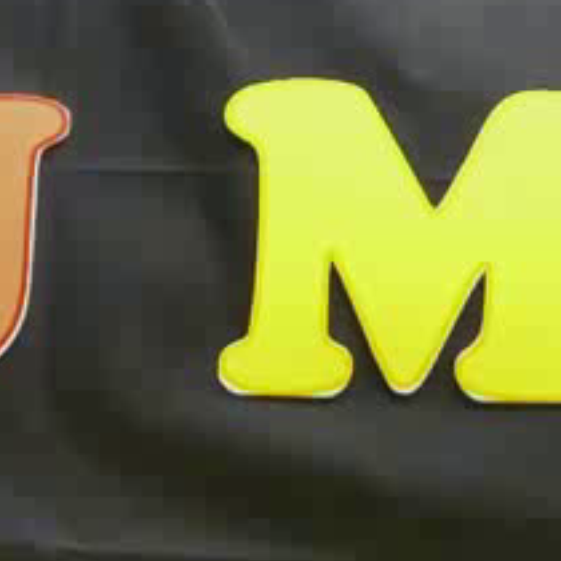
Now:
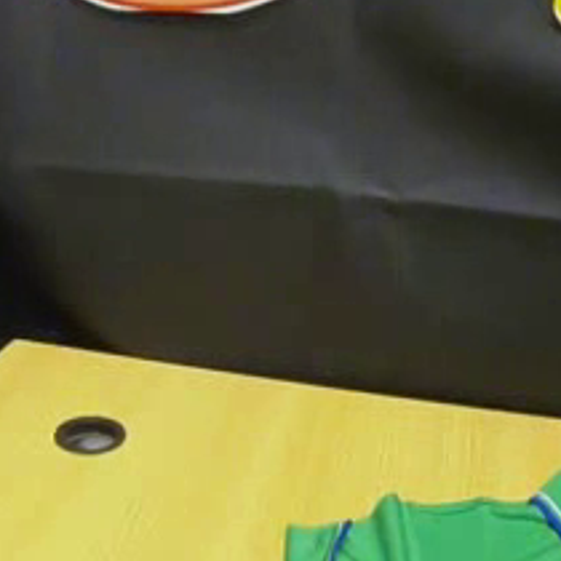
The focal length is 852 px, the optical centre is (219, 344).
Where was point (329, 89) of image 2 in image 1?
[26, 453]
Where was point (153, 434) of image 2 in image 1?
out of view
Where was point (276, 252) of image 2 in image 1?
out of view
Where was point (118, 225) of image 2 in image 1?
out of view
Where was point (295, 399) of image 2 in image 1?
out of view
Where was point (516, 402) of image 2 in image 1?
out of view
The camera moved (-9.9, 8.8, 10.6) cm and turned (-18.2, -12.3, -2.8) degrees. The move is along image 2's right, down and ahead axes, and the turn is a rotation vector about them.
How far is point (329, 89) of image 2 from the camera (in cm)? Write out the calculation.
Match in image 1: (26, 453)
Lens distortion: too large to triangulate
Estimated depth ≈ 62.7 cm
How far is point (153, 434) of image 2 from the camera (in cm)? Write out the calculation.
Match in image 1: out of view, so can't triangulate
Estimated depth ≈ 63.2 cm
